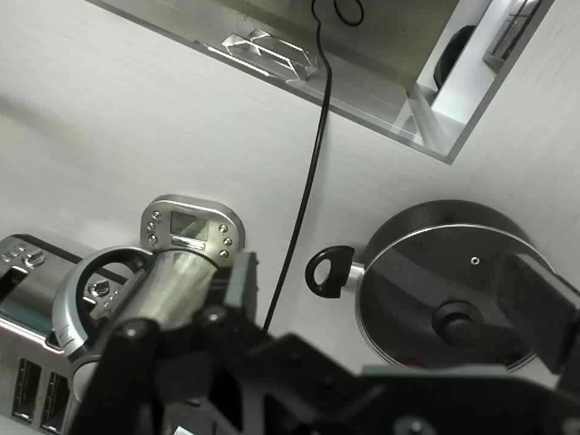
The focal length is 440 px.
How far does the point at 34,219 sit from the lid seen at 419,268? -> Roughly 64.8 centimeters
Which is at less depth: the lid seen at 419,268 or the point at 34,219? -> The lid seen at 419,268
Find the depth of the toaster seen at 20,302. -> Roughly 66.1 centimeters
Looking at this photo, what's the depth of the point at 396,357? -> Roughly 62.3 centimeters
